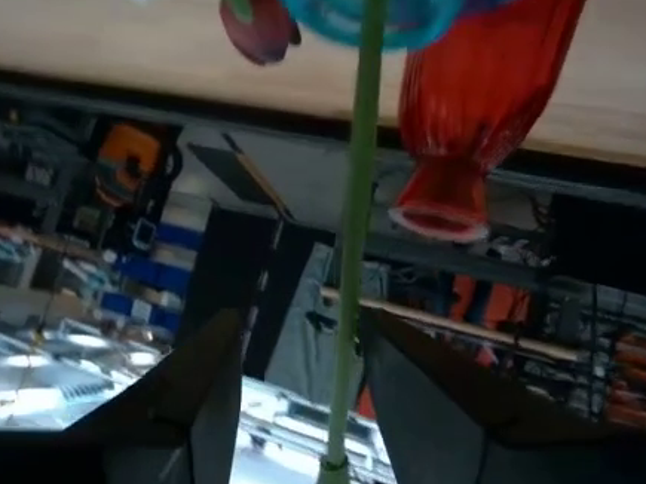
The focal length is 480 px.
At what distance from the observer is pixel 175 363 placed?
0.073 m

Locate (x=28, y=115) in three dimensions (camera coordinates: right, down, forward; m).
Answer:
(-1.288, -0.559, 1.968)

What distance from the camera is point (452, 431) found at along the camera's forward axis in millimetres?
69

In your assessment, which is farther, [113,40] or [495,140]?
[113,40]

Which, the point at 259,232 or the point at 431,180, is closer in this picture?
the point at 431,180

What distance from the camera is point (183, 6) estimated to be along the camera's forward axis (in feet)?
0.906

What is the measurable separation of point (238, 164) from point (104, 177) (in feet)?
3.247

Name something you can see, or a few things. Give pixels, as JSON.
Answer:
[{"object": "green stem", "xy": [357, 198]}]

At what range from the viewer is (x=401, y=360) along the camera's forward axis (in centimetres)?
8.4

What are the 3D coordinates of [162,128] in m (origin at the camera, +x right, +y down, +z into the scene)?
(-0.966, -0.684, 2.802)

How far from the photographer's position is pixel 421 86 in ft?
0.609

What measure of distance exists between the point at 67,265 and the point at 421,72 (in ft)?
13.386

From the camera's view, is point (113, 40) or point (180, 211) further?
point (180, 211)

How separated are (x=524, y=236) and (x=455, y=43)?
258.6 cm

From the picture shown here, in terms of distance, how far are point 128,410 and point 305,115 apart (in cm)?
35.0

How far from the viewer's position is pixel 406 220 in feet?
0.638

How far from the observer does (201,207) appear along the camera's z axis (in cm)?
476.9

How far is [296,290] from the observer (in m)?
4.092
